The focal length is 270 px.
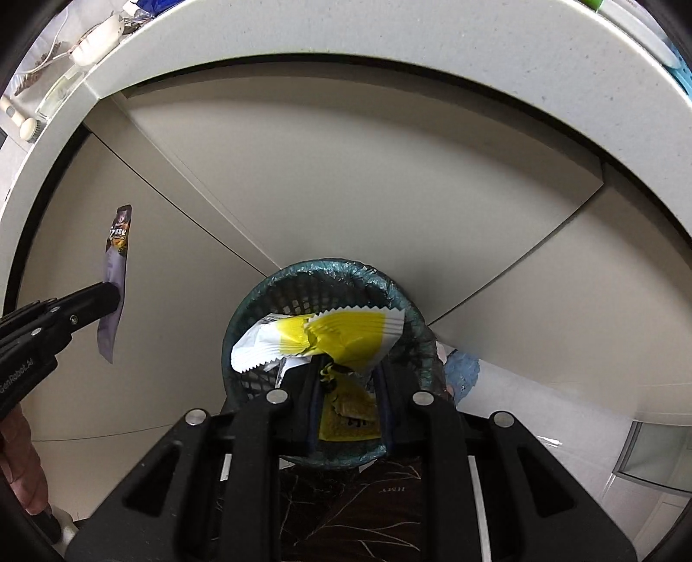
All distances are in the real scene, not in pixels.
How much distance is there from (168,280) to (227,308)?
219 mm

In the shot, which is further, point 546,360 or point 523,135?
point 546,360

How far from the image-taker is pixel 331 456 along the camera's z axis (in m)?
0.287

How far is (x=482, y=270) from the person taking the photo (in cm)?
20.6

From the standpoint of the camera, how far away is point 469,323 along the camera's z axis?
380mm

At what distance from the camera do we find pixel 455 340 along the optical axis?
22.34 inches

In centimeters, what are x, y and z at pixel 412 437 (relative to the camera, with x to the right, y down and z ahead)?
(1.7, 4.3, 6.3)

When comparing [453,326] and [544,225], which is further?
[453,326]

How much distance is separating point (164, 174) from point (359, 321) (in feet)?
1.251

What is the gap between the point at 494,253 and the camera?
17.2 centimetres

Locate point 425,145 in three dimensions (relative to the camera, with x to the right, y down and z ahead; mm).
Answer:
(36, -66, 114)

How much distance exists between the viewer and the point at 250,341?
107 mm

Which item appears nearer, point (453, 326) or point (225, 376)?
point (225, 376)

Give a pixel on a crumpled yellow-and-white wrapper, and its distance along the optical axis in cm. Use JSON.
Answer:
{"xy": [341, 330], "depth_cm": 9.0}

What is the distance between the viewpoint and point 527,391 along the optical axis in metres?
0.670

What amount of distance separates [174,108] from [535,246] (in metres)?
0.298

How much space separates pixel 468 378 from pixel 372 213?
692 mm

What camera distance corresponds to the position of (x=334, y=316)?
0.093m
